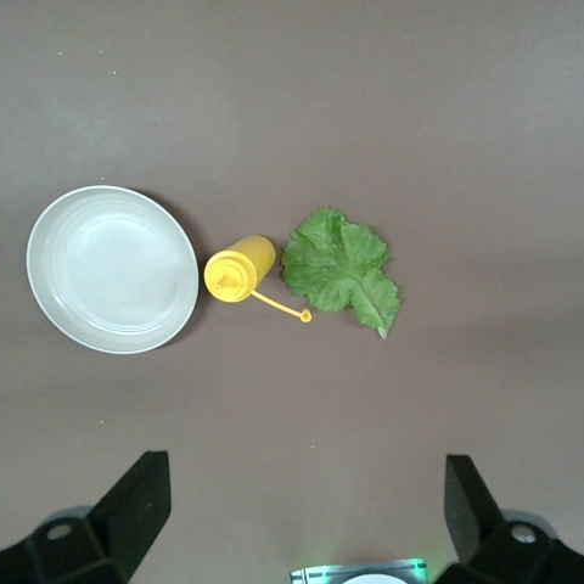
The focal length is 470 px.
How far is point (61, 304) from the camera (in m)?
0.554
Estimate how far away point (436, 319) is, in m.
0.576
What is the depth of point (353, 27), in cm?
49.4
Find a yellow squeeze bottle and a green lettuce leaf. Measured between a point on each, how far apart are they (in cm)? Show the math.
Yellow squeeze bottle: at (237, 268), depth ≈ 41.1 cm
Green lettuce leaf: at (332, 258), depth ≈ 54.6 cm
Difference across the image ≈ 8.2 cm
Depth difference = 54.6 − 41.1 = 13.5 cm
Distance = √(difference across the image² + depth difference²) = √(8.2² + 13.5²) = 15.8 cm
